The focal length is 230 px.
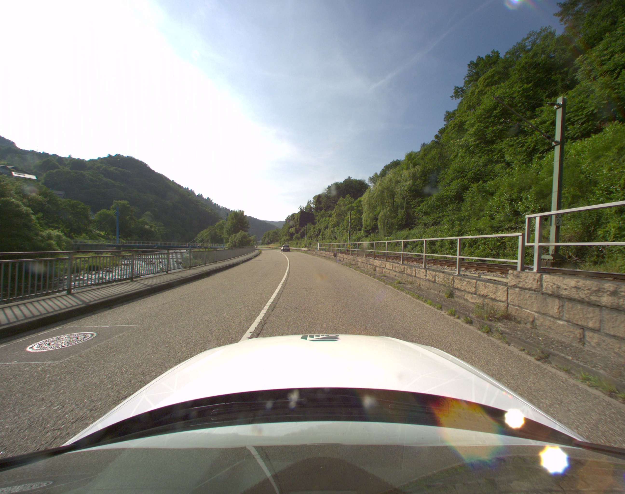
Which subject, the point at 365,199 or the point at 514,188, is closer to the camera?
the point at 514,188

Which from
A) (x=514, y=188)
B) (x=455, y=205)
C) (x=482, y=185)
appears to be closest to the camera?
(x=514, y=188)

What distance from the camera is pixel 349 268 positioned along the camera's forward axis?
15385 millimetres

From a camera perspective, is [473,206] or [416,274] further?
[473,206]

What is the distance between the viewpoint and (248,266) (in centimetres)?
1764

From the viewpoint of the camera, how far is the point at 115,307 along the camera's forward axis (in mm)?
6107

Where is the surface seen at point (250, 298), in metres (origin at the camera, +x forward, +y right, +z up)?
(6.92, -1.96, -1.56)

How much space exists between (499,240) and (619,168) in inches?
216

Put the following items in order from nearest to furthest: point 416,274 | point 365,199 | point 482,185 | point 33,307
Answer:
point 33,307 → point 416,274 → point 482,185 → point 365,199

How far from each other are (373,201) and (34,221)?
49.8 meters

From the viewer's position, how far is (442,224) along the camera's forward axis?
23.9 metres

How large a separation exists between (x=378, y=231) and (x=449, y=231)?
72.2ft

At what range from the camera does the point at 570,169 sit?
1411cm

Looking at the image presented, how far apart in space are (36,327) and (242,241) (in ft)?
222

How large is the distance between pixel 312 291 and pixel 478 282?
15.3 feet

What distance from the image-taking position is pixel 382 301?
20.8 ft

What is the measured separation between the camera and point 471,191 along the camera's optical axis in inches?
895

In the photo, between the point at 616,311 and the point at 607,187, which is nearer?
the point at 616,311

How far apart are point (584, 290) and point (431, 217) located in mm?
23999

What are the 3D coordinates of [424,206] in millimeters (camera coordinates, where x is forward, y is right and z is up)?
(26574, 12171, 4335)

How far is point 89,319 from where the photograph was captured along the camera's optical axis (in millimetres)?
5171

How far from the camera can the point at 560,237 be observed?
10.9m

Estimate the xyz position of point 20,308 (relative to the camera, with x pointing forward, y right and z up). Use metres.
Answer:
(5.17, -6.56, -1.38)
